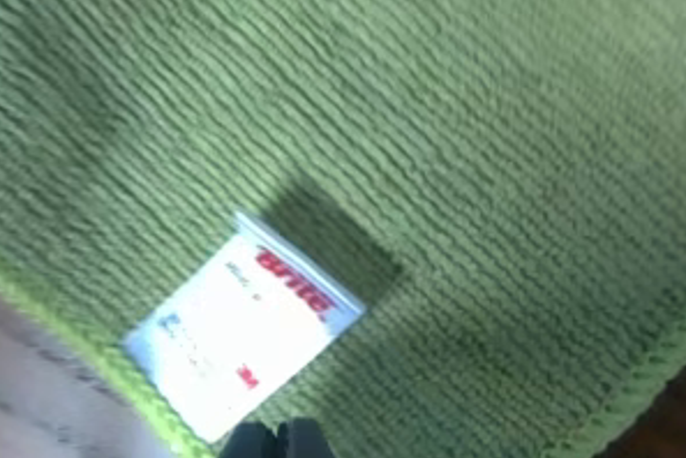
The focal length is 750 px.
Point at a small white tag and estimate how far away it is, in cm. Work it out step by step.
Position in the image: (257, 313)
Opposite edges: (189, 278), (289, 378)
Apparent span = √((289 − 189)² + (378 − 278)²) = 141 px
Actual span ≈ 2.0 cm
Distance from the camera = focal length × actual span ÷ apparent span = 750 × 2.0 ÷ 141 = 10.6 cm
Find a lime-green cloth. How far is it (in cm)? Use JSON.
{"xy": [585, 33], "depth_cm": 9.6}
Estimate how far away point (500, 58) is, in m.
0.10
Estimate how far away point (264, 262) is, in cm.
10.6
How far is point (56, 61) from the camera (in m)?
0.11
